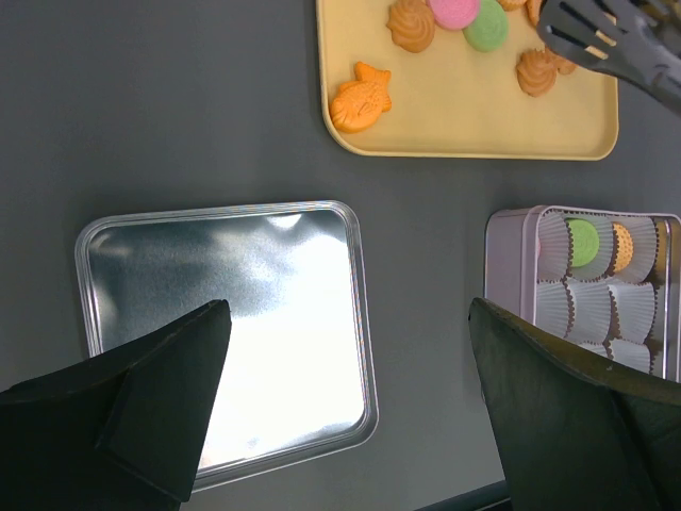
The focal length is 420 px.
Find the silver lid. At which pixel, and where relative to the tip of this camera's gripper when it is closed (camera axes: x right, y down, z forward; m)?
[287, 330], offset (-0.043, 0.035, 0.153)

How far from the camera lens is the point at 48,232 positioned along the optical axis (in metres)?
0.247

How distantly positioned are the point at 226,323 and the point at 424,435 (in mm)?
266

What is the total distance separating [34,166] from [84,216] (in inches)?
1.52

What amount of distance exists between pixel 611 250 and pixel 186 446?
0.400 metres

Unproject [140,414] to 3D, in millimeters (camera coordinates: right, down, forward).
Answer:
(-43, 34, 87)

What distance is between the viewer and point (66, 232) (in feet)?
0.823

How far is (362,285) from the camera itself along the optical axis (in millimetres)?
323

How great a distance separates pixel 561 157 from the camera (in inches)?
15.22

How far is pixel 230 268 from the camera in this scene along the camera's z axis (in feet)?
0.937

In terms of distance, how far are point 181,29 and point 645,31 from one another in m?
0.278

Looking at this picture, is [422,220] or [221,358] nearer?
[221,358]

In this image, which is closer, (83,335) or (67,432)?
(67,432)

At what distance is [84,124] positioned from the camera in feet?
0.830

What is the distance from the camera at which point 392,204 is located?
1.090 feet

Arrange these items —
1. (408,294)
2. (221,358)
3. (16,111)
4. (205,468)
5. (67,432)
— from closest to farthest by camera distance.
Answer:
1. (67,432)
2. (221,358)
3. (16,111)
4. (205,468)
5. (408,294)

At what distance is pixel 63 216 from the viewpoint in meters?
0.250

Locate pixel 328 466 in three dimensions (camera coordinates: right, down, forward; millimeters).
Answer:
(-14, 163, 319)
